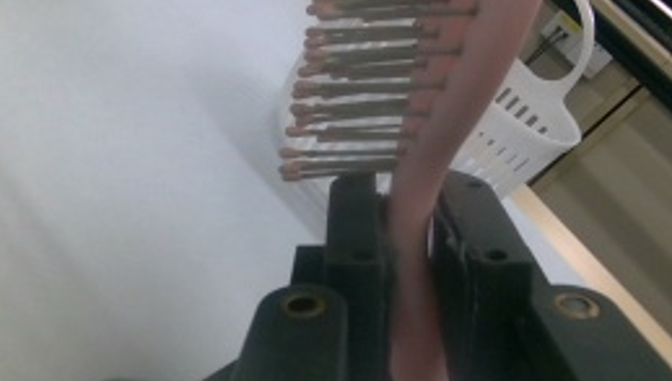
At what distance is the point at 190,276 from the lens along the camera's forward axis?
0.208 metres

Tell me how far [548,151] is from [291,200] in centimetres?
11.9

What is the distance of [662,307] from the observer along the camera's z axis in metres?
1.398

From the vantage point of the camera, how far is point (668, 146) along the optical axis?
1295 millimetres

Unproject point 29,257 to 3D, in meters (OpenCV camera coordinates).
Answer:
(-0.095, 0.021, 0.179)

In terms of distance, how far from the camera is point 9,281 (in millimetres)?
171

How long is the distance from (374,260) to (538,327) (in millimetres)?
23

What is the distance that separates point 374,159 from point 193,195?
6.29 inches

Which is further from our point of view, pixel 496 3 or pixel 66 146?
pixel 66 146

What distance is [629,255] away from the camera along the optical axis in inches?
55.51

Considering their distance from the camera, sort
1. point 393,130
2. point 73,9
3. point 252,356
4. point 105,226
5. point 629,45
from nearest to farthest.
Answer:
point 252,356 < point 393,130 < point 105,226 < point 73,9 < point 629,45

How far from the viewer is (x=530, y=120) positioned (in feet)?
0.956

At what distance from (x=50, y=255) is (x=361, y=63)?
0.468 feet

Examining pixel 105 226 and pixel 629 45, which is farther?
pixel 629 45

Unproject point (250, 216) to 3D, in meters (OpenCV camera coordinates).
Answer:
(-0.037, 0.011, 0.245)

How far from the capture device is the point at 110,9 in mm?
290

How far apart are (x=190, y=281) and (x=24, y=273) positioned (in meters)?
0.053

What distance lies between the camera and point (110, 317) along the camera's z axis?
0.181m

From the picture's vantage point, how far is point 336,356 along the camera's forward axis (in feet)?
0.201

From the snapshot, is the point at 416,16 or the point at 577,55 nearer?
the point at 416,16

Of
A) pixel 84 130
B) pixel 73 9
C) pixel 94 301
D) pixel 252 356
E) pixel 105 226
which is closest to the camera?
pixel 252 356

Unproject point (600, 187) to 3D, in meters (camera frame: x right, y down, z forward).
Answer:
(0.673, -0.007, 1.406)

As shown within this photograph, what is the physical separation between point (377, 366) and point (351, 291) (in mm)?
12
